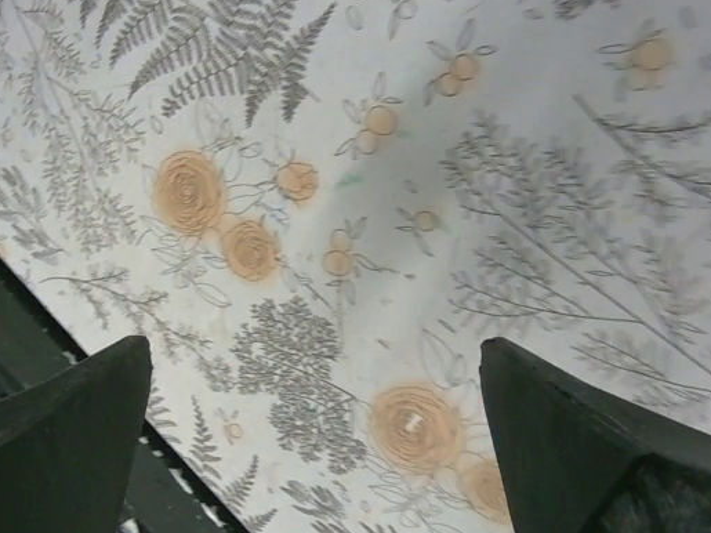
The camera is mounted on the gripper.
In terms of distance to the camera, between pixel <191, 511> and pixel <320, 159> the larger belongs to pixel <191, 511>.
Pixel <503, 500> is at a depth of 247 mm.
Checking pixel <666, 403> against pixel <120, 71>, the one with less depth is pixel <666, 403>.
